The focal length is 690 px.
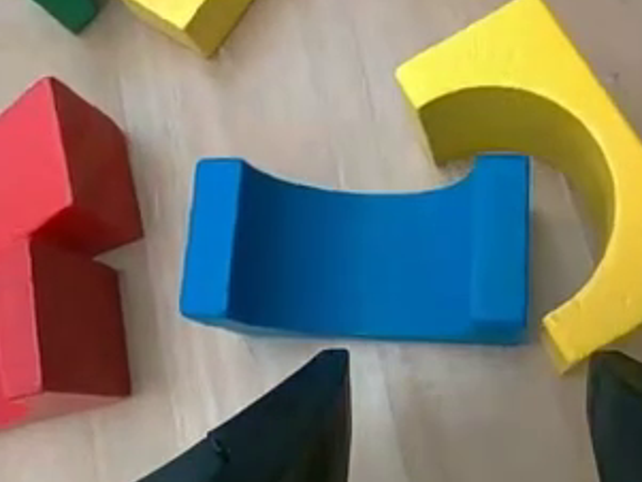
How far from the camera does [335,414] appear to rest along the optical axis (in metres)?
0.088

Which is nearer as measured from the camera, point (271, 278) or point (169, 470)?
point (169, 470)

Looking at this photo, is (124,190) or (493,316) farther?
(124,190)

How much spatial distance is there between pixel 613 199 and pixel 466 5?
66mm

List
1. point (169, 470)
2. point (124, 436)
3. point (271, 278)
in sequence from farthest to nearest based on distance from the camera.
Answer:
point (124, 436), point (271, 278), point (169, 470)

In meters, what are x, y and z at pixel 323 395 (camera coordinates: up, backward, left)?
(-0.020, -0.087, 0.000)

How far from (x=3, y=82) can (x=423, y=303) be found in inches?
4.85

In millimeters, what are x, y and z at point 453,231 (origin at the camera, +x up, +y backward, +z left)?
(2, -124, -24)

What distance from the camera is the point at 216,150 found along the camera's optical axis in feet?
0.533

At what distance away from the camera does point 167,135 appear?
16.7 centimetres

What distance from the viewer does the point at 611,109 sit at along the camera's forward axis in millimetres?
111

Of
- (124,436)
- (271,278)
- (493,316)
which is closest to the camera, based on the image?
(493,316)

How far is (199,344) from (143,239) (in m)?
0.028

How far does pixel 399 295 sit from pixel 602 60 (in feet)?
0.221

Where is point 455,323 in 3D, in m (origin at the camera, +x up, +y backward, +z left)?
(-0.015, -0.124, -0.025)

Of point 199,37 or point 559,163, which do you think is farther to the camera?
point 199,37

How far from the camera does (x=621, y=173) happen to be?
108 mm

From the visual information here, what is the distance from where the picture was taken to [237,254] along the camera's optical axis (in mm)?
125

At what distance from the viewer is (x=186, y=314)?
12.5 cm

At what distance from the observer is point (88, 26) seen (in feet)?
0.593

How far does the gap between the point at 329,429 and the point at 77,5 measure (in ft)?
0.439

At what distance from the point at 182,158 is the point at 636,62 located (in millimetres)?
102

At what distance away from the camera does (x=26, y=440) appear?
15.7 cm
